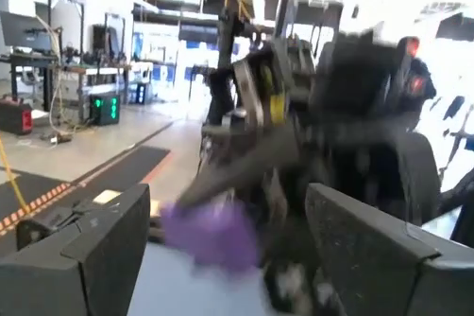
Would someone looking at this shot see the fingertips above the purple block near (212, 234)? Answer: yes
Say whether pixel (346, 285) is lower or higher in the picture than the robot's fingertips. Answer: lower
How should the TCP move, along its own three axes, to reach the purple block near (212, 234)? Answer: left 0.3 centimetres; down 3.2 centimetres; forward 2.6 centimetres
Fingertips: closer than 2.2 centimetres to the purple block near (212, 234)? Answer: no
